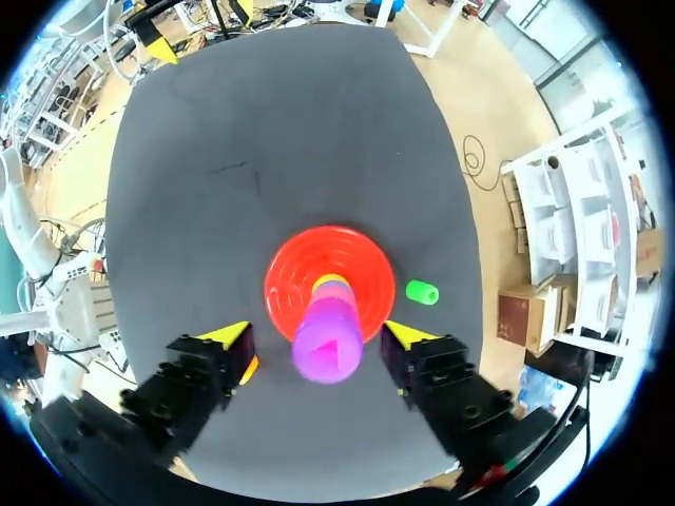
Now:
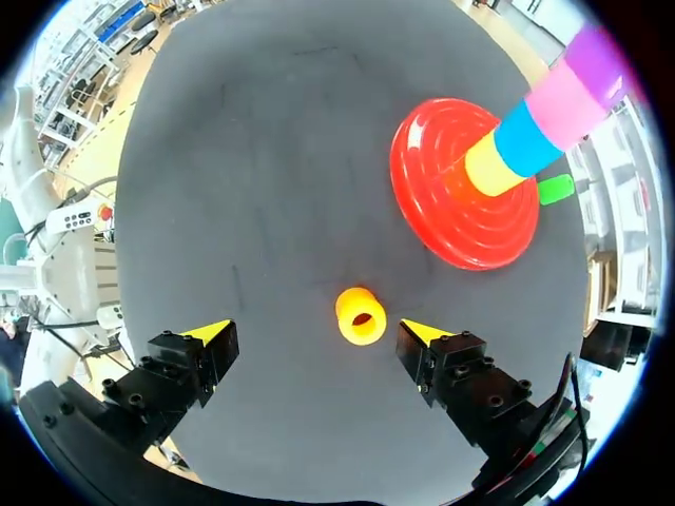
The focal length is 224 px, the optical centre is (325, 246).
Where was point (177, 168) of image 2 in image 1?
[149, 266]
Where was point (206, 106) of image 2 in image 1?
[159, 219]
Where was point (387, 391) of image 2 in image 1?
[276, 405]
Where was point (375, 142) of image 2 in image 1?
[260, 268]
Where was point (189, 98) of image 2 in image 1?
[147, 205]
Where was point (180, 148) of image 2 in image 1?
[148, 251]
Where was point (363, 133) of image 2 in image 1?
[253, 261]
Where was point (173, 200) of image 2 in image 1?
[150, 288]
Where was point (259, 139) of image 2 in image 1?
[194, 259]
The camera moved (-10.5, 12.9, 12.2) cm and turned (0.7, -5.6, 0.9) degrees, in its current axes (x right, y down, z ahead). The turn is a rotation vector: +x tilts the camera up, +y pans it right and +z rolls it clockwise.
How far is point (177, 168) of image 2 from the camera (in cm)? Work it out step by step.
Match in image 1: (149, 266)
Lens distortion: too large to triangulate
Depth by eye ≈ 19.6 cm
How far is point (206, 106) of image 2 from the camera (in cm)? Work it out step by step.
Match in image 1: (159, 219)
Lens distortion: too large to triangulate
Depth by eye ≈ 19.8 cm
